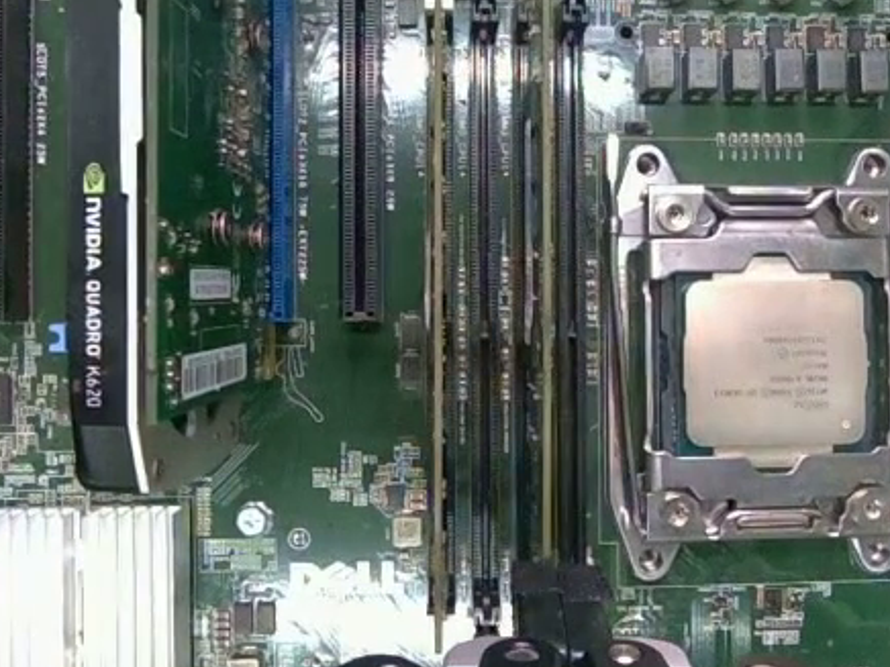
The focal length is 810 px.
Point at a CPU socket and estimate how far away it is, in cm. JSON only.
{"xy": [768, 411], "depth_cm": 18.7}
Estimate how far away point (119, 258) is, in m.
0.119
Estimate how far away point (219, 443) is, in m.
0.155
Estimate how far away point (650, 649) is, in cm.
11.8
